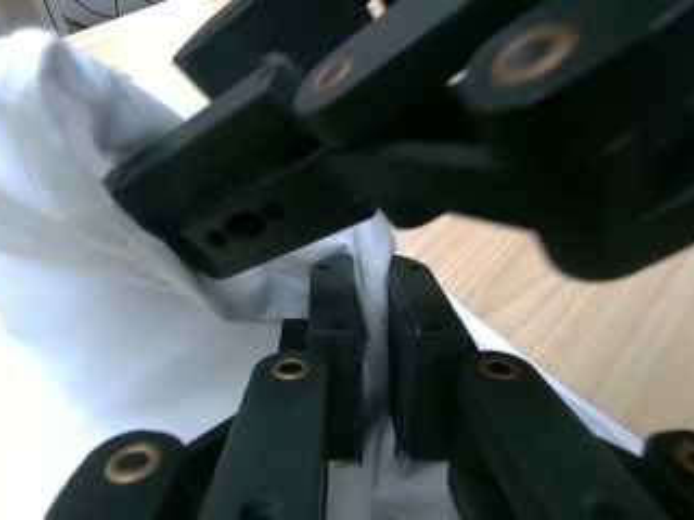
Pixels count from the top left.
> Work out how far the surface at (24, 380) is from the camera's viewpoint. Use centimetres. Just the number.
17.0
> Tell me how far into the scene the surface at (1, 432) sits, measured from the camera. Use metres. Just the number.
0.160
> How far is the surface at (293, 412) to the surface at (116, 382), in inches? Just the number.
5.0
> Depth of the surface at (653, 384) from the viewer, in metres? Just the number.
0.187
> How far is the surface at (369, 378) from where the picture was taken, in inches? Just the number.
3.7
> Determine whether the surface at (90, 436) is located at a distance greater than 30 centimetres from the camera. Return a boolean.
false
